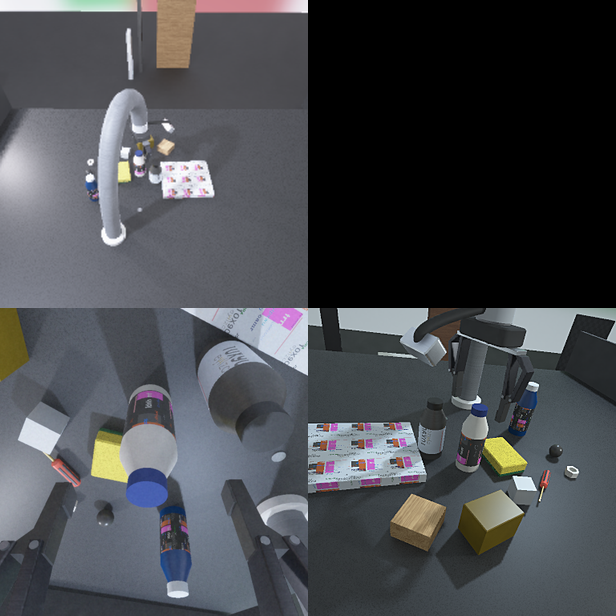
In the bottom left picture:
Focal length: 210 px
**Question:** Are my fingertips within 0.3 m of the screwdriver at x=64, y=471? (Y/N)
**Answer:** Y

**Question:** From the tips of the fingers, how far forward along the approach axis is the bottle at x=148, y=446, in meters? Just the number.
**Answer:** 0.031

**Question:** Looking at the image, how far left or right of the fingertips is the block at x=43, y=428, in meters?
**Answer:** left: 0.114

**Question:** Is the coin at x=278, y=456 within a radius of 0.2 m around the gripper fingertips? (Y/N)
**Answer:** N

**Question:** Tell me how far the end effector's fingertips are from the ball at x=105, y=518. (in meters) Just the number.
**Answer:** 0.251

